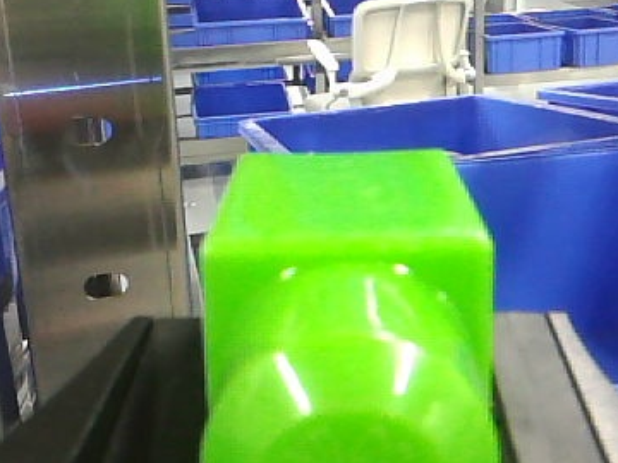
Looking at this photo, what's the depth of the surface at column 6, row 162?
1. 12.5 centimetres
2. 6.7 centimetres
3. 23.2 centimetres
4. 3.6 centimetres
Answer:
3
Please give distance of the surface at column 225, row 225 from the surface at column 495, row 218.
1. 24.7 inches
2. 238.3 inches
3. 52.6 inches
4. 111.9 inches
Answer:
1
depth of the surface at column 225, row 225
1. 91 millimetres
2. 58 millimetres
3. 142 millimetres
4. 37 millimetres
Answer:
1
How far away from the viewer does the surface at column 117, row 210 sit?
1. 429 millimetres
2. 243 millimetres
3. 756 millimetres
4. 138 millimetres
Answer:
2
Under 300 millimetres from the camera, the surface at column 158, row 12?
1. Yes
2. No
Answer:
1
